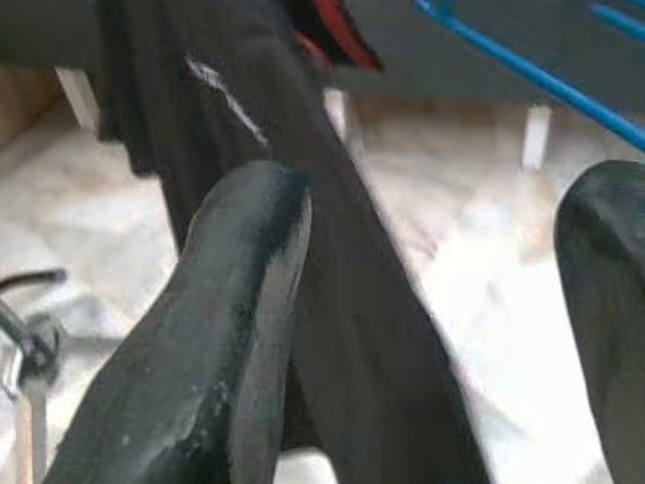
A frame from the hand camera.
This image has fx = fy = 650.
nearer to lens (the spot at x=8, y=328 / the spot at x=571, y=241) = The spot at x=571, y=241
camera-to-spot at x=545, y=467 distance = 33.4 in
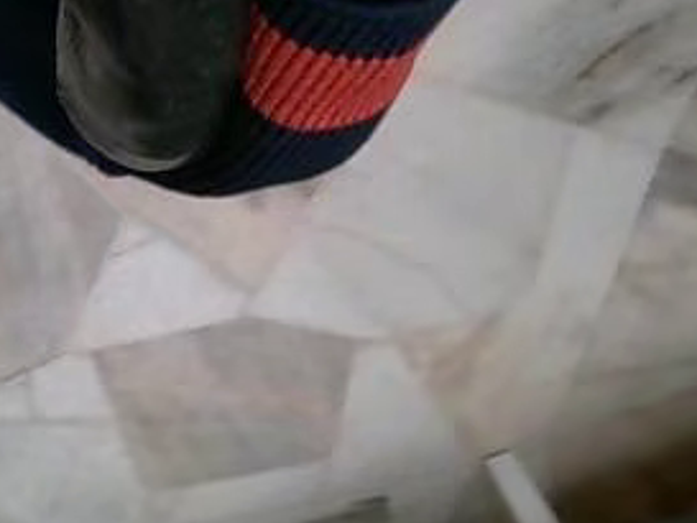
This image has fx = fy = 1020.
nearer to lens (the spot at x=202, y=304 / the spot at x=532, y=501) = The spot at x=202, y=304
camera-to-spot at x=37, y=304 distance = 36.5 in
